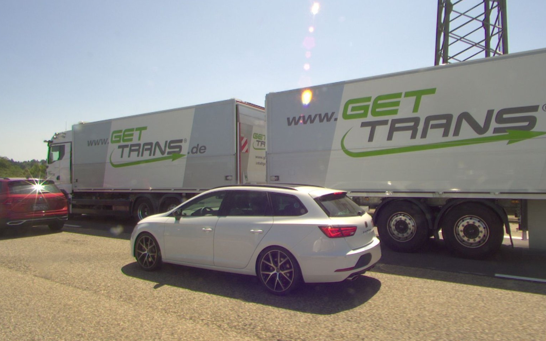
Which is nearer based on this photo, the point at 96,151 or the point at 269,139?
the point at 269,139

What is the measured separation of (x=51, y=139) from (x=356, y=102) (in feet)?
43.9

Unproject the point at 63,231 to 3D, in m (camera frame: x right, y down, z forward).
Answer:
(-6.41, 1.80, 11.03)

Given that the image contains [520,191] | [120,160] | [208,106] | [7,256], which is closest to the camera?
[520,191]

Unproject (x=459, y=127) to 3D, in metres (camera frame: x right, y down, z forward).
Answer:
(3.54, -0.78, 6.45)

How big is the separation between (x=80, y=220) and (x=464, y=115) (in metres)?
13.7

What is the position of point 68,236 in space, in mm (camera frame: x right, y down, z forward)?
(-5683, 1775, 9993)

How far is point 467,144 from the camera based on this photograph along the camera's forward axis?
638cm

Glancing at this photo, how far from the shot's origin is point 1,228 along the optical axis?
398 inches

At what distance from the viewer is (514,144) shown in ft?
19.7

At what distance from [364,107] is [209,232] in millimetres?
4333

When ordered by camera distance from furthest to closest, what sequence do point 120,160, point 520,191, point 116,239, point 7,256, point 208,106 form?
1. point 120,160
2. point 208,106
3. point 116,239
4. point 7,256
5. point 520,191

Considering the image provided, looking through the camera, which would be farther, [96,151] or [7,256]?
[96,151]

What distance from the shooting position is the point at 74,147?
45.4 ft

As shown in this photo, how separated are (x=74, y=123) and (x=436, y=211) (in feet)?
43.9

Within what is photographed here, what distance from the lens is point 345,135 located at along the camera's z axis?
777 centimetres

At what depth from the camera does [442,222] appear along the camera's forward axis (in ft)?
23.1

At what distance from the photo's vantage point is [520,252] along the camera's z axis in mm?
6943

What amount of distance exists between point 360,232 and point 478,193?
10.3 ft

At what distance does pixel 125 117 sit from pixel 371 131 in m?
8.75

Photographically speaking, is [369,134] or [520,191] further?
[369,134]

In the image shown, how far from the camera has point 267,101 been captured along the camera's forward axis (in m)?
8.98

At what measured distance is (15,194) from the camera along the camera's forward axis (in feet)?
33.3
